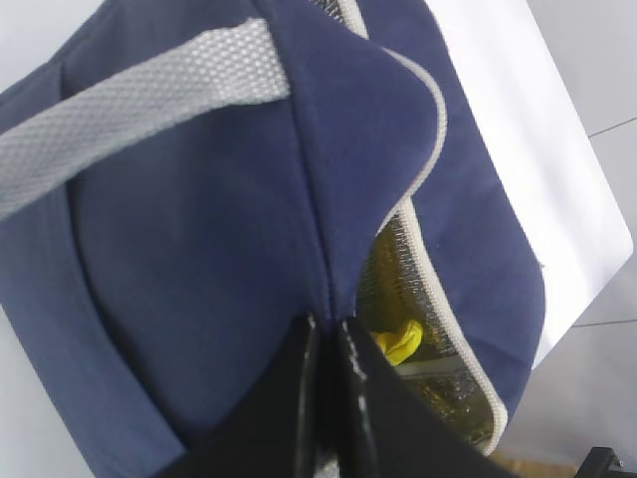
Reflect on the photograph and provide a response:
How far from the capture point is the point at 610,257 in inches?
28.48

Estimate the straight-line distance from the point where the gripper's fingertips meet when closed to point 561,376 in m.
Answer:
0.943

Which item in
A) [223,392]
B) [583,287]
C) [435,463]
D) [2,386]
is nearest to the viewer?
[435,463]

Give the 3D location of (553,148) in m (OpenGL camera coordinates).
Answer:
(0.332, 0.104, -0.696)

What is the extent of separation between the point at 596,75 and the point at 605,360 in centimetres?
48.3

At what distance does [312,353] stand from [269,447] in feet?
0.094

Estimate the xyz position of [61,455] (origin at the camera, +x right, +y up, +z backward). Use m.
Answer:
(-0.130, -0.118, -0.249)

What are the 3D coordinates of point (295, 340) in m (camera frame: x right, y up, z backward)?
(-0.005, -0.024, -0.100)

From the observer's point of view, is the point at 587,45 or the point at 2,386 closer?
the point at 2,386

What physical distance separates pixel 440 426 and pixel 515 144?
0.615m

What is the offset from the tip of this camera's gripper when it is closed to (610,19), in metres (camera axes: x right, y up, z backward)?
(0.382, 0.299, -0.528)

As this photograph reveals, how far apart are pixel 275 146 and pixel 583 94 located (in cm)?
74.0

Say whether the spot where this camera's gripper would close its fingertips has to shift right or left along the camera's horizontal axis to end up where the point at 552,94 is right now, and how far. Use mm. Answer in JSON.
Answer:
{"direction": "right", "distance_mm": 351}

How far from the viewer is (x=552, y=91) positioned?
74.6 centimetres

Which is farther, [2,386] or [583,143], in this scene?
[583,143]

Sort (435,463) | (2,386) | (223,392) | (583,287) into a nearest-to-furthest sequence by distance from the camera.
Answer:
1. (435,463)
2. (223,392)
3. (2,386)
4. (583,287)

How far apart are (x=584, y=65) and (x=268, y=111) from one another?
0.728 metres

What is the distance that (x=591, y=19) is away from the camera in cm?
66.1

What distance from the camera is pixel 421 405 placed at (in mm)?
79

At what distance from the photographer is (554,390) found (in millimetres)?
931

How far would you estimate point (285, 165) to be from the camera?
0.106 metres

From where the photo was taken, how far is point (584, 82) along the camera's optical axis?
0.704 m

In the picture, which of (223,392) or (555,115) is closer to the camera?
(223,392)

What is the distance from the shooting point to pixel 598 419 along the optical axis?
89.4 centimetres

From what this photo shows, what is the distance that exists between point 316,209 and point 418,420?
4.8 cm

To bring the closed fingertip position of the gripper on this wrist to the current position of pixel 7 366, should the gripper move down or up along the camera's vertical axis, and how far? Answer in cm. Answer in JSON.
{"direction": "down", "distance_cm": 4.0}

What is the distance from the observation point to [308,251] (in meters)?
0.105
